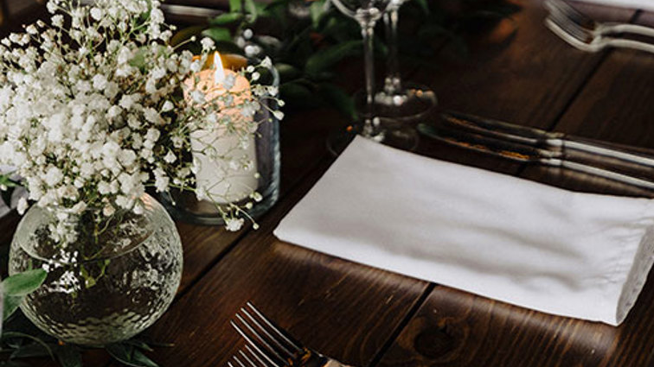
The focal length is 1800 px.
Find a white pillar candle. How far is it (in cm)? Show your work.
Position in the image: (225, 137)
Endpoints: (216, 52), (227, 203)
Size in pixels = sqrt((227 - 216)^2 + (203 - 52)^2) = 151 px
Real size ≈ 9.8 cm
Depth = focal length * real size / size in pixels = 1800 * 9.8 / 151 = 116.8 cm
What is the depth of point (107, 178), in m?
1.023
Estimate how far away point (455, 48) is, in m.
1.443
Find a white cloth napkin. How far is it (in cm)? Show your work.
Position in the image: (481, 231)
Endpoints: (304, 200), (650, 263)
Size in pixels = sqrt((650 - 304)^2 + (263 - 200)^2) = 352 px
Real size ≈ 22.6 cm
Depth = focal length * real size / size in pixels = 1800 * 22.6 / 352 = 115.6 cm
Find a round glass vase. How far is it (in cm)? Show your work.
Position in the image: (98, 271)
Endpoints: (10, 273), (180, 267)
Size in pixels = sqrt((180 - 10)^2 + (273 - 267)^2) = 170 px
Real size ≈ 10.0 cm
Depth = focal length * real size / size in pixels = 1800 * 10.0 / 170 = 105.9 cm
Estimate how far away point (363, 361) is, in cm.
106.3
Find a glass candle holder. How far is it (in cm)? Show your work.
Position in the image: (234, 150)
Endpoints: (216, 222), (265, 60)
Size in pixels = sqrt((265 - 216)^2 + (222 - 60)^2) = 169 px
Real size ≈ 11.2 cm
Depth = focal length * real size / size in pixels = 1800 * 11.2 / 169 = 119.3 cm
